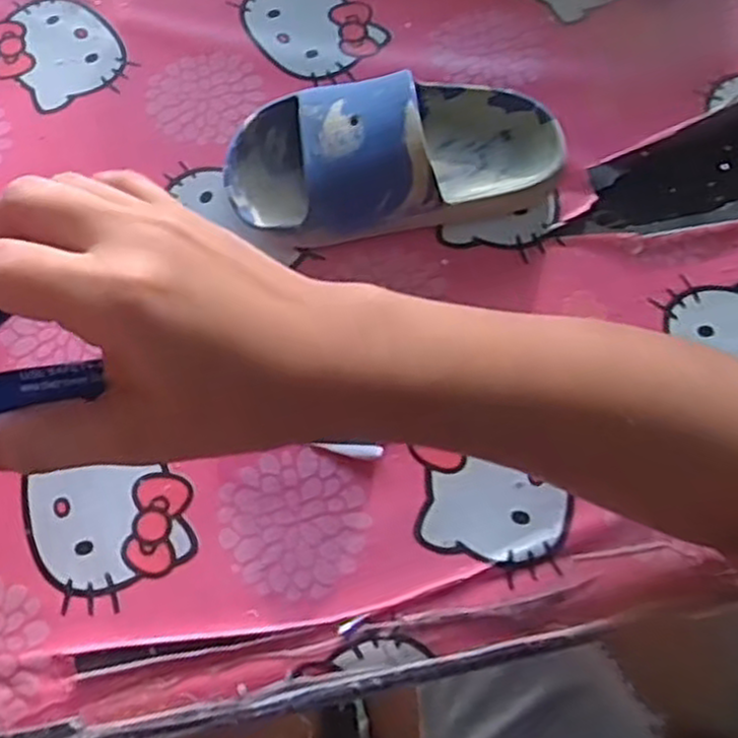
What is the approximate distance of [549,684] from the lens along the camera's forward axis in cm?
54.2

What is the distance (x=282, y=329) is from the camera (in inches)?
8.66

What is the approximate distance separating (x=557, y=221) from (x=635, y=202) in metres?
0.045

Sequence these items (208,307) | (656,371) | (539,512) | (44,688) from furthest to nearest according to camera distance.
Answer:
(539,512)
(44,688)
(656,371)
(208,307)

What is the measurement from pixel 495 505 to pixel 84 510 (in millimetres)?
187

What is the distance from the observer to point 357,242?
392 mm

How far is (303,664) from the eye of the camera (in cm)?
34.6

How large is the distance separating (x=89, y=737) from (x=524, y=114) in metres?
0.362

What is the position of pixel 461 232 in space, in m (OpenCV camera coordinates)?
(0.047, -0.075, 0.408)

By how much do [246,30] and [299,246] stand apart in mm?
146

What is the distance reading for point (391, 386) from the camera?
23.8 cm

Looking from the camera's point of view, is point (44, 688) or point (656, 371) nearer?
point (656, 371)

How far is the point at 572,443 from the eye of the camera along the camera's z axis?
28.2 centimetres

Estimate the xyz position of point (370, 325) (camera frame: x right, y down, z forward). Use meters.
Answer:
(-0.001, -0.015, 0.239)

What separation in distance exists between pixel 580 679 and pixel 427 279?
0.995ft

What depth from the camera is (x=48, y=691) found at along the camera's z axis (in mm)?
324

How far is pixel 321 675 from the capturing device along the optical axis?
0.346 meters

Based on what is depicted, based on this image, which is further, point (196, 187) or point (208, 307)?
point (196, 187)

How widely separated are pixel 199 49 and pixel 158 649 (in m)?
0.315

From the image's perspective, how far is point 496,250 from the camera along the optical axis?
0.409 m

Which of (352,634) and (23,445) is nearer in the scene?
(23,445)

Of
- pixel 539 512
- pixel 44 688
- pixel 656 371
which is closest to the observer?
pixel 656 371

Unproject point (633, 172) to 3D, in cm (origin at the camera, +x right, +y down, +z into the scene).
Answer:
(14.2, -11.2, 43.2)
